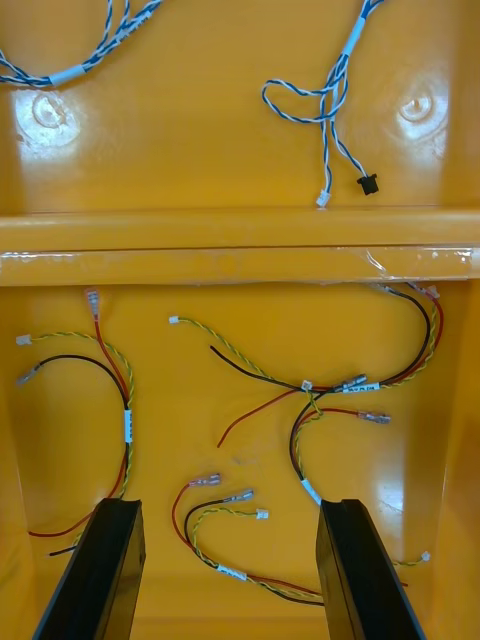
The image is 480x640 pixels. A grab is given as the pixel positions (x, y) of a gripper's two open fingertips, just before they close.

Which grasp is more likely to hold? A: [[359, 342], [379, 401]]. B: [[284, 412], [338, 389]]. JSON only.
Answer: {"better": "B", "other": "slips"}

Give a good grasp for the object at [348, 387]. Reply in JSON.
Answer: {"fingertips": [[306, 371], [323, 423]]}

